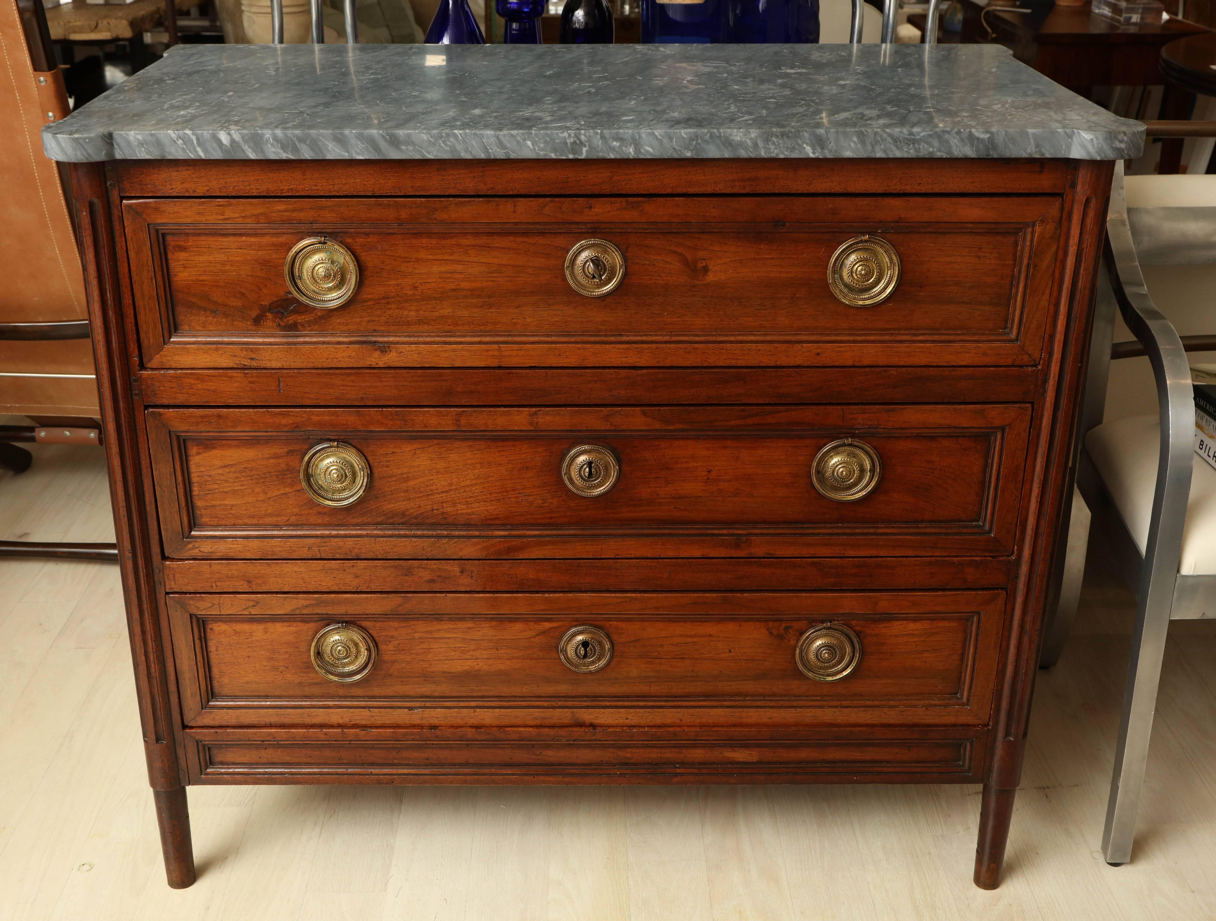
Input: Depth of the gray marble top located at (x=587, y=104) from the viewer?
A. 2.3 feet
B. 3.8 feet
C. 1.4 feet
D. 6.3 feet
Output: D.
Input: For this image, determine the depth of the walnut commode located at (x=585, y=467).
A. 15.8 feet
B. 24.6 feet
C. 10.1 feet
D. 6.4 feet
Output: D.
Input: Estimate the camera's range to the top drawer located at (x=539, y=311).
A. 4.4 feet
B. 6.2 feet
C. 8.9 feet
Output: B.
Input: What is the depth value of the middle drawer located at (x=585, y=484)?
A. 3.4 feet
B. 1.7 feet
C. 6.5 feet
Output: C.
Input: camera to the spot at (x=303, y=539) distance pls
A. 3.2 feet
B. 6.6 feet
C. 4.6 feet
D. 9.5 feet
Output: B.
